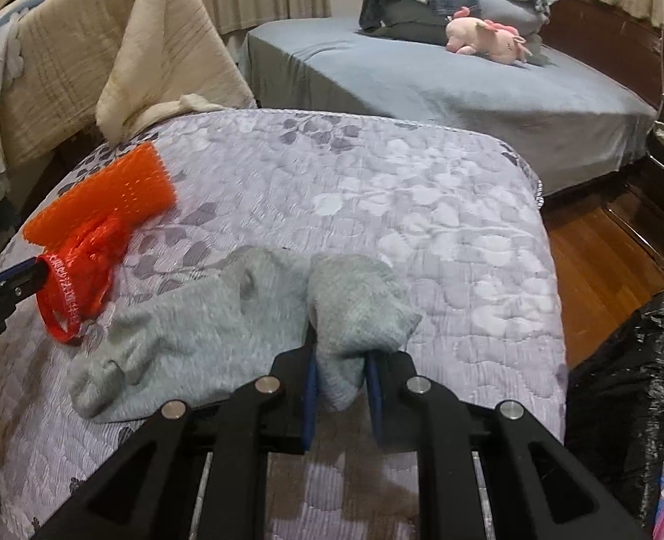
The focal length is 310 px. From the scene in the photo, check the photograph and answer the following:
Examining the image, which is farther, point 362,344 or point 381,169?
point 381,169

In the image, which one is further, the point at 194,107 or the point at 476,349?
the point at 194,107

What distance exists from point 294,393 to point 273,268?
73mm

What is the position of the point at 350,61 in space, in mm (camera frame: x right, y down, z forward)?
(41, -515, 632)

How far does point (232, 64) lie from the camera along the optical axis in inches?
17.19

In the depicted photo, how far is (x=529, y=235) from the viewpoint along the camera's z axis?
0.605ft

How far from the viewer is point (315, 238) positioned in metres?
0.20

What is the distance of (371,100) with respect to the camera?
1.675 feet

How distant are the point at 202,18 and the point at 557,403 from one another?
2.048 ft

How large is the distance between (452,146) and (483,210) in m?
0.10

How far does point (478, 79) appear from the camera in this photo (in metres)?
0.54

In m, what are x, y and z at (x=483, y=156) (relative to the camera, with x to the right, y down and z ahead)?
(0.143, -0.105, 0.248)

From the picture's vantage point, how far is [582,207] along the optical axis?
3.074ft

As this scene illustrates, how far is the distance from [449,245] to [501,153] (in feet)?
0.48

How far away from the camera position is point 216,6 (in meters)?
1.45

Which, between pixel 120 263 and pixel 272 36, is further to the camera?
pixel 272 36

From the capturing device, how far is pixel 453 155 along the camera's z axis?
25.2 cm

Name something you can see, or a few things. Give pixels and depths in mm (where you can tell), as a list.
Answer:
- grey cloth (221, 325): 136 mm
- black trash bag (640, 375)
- quilted bed (391, 185): 228 mm
